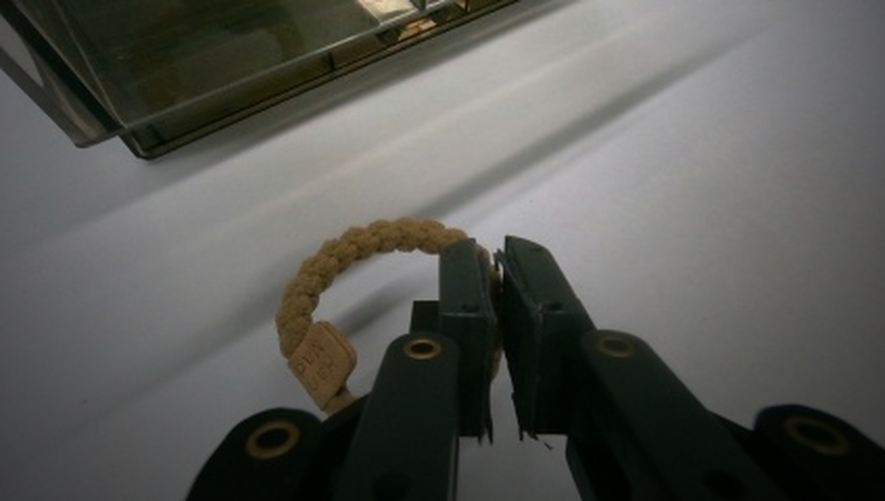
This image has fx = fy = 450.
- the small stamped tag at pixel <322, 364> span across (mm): 13
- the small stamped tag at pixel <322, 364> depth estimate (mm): 91
